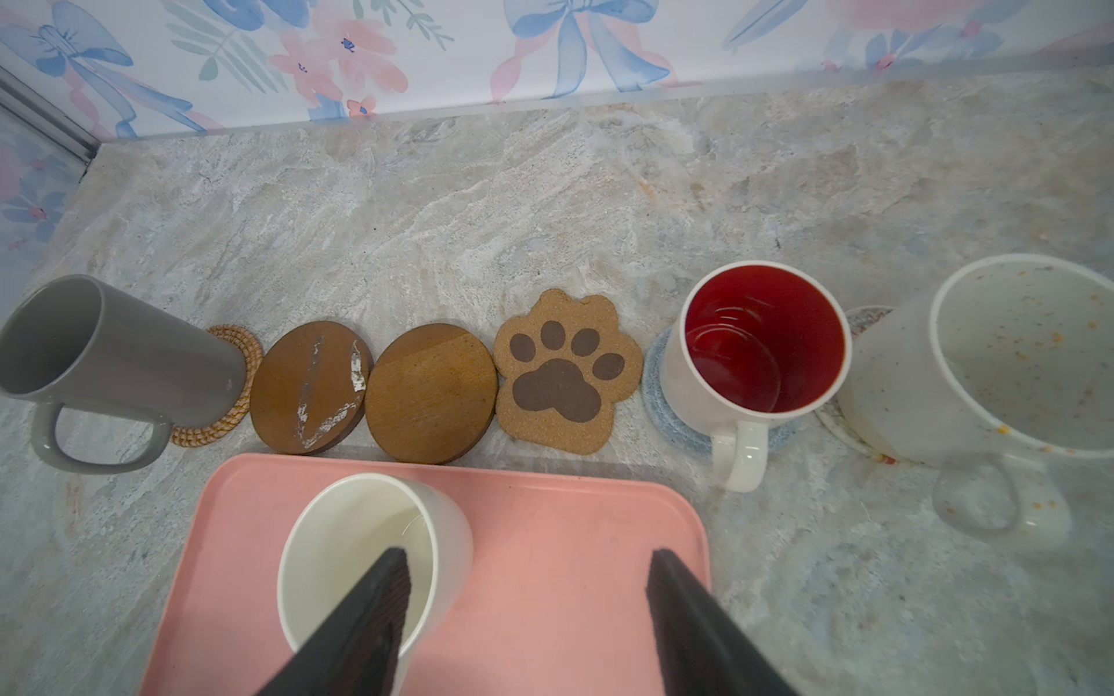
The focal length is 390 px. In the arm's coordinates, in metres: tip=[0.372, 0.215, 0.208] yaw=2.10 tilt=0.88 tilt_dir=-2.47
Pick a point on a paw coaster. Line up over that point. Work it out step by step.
Paw coaster: at (566, 358)
Spot straight below the gripper: (571, 541)
Gap right in the picture ≈ 0.003 m
Gap up in the picture ≈ 0.122 m
Picture right, in the arm's axes = (cos(yaw), sin(yaw)) = (cos(2.10), sin(2.10)) = (-0.505, 0.863)
Picture up, in the arm's axes = (-sin(yaw), cos(yaw)) = (-0.863, -0.505)
Move = gap right × picture right + gap up × picture up = 0.003 × (-0.505, 0.863) + 0.122 × (-0.863, -0.505) = (-0.107, -0.059) m
Target = tip + move = (0.372, 0.215) + (-0.107, -0.059) = (0.265, 0.156) m
Distance to move = √((-0.107)² + (-0.059)²) = 0.122 m
Lined up before the move (within 0.02 m)? 0.122 ≥ 0.02, so no
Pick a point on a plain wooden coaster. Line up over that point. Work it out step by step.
Plain wooden coaster: at (435, 380)
Spot straight below the gripper: (571, 541)
Gap right in the picture ≈ -0.103 m
Gap up in the picture ≈ 0.110 m
Picture right, in the arm's axes = (cos(yaw), sin(yaw)) = (cos(2.10), sin(2.10)) = (-0.505, 0.863)
Picture up, in the arm's axes = (-sin(yaw), cos(yaw)) = (-0.863, -0.505)
Move = gap right × picture right + gap up × picture up = -0.103 × (-0.505, 0.863) + 0.110 × (-0.863, -0.505) = (-0.043, -0.144) m
Target = tip + move = (0.372, 0.215) + (-0.043, -0.144) = (0.329, 0.071) m
Distance to move = √((-0.043)² + (-0.144)²) = 0.150 m
Lined up before the move (within 0.02 m)? 0.150 ≥ 0.02, so no
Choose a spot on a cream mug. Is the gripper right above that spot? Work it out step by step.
Cream mug: at (756, 361)
Spot straight below the gripper: (571, 541)
Gap right in the picture ≈ 0.137 m
Gap up in the picture ≈ 0.109 m
Picture right, in the arm's axes = (cos(yaw), sin(yaw)) = (cos(2.10), sin(2.10)) = (-0.505, 0.863)
Picture up, in the arm's axes = (-sin(yaw), cos(yaw)) = (-0.863, -0.505)
Move = gap right × picture right + gap up × picture up = 0.137 × (-0.505, 0.863) + 0.109 × (-0.863, -0.505) = (-0.163, 0.063) m
Target = tip + move = (0.372, 0.215) + (-0.163, 0.063) = (0.209, 0.278) m
Distance to move = √((-0.163)² + 0.063²) = 0.175 m
Lined up (within 0.02 m)? 0.175 ≥ 0.02, so no
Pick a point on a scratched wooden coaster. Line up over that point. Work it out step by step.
Scratched wooden coaster: at (311, 378)
Spot straight below the gripper: (571, 541)
Gap right in the picture ≈ -0.212 m
Gap up in the picture ≈ 0.118 m
Picture right, in the arm's axes = (cos(yaw), sin(yaw)) = (cos(2.10), sin(2.10)) = (-0.505, 0.863)
Picture up, in the arm's axes = (-sin(yaw), cos(yaw)) = (-0.863, -0.505)
Move = gap right × picture right + gap up × picture up = -0.212 × (-0.505, 0.863) + 0.118 × (-0.863, -0.505) = (0.005, -0.243) m
Target = tip + move = (0.372, 0.215) + (0.005, -0.243) = (0.377, -0.028) m
Distance to move = √(0.005² + (-0.243)²) = 0.243 m
Lined up before the move (within 0.02 m)? 0.243 ≥ 0.02, so no
